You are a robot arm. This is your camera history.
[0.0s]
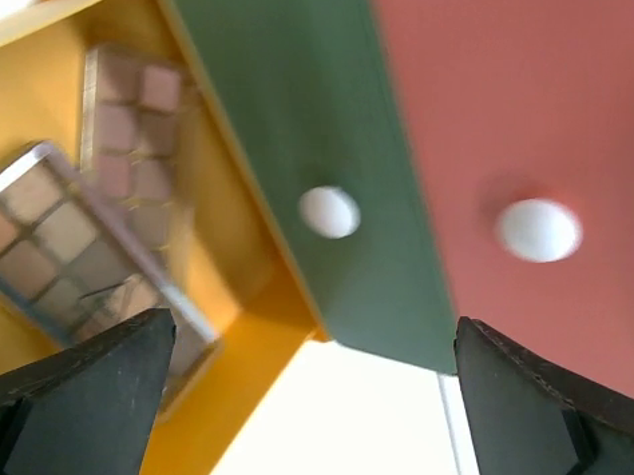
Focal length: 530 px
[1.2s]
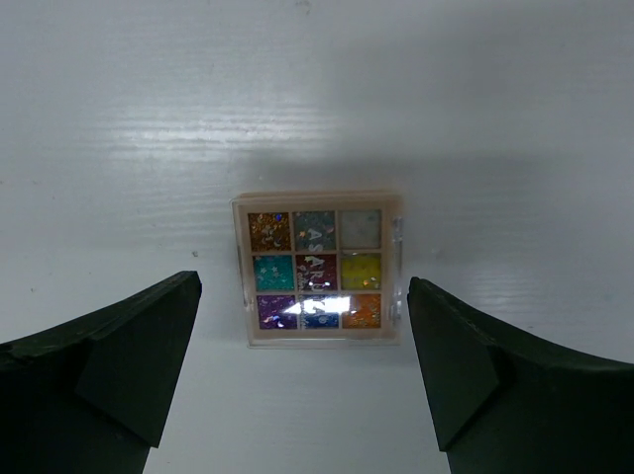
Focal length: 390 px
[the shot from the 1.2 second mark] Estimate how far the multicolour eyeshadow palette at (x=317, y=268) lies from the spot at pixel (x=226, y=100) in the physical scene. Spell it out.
eight centimetres
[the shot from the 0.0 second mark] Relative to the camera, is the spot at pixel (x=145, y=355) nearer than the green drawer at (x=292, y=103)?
yes
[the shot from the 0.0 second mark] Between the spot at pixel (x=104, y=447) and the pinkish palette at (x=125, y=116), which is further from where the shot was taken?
the pinkish palette at (x=125, y=116)
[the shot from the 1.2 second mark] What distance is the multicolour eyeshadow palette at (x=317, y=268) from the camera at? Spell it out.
seventeen centimetres
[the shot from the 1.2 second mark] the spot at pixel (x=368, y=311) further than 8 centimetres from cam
yes
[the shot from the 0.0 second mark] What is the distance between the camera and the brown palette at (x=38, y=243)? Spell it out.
twenty centimetres
